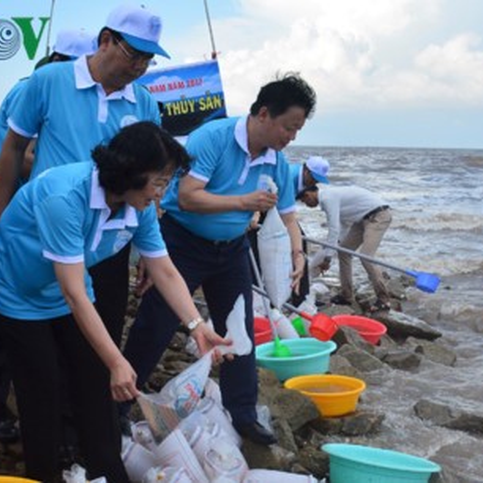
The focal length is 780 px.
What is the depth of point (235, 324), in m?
3.428
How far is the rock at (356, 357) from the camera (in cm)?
586.5
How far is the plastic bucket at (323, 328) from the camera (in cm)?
544.9
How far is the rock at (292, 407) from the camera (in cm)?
399.6
